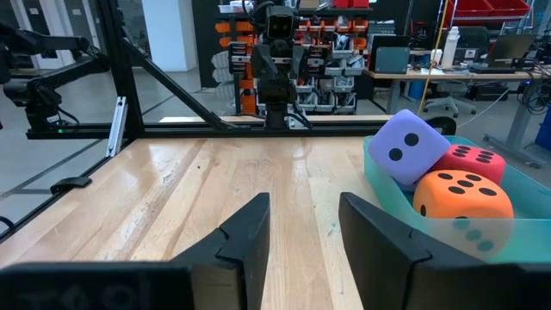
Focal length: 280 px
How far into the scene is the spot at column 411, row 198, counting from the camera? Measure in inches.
16.1 inches.

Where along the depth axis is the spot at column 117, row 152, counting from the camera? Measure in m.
0.634 meters.

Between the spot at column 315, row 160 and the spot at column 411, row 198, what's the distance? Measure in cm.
21.7 centimeters.

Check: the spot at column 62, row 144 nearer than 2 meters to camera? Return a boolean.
False

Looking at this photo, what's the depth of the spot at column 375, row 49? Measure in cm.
206.8 centimeters.

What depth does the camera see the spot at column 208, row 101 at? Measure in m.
3.548 meters.

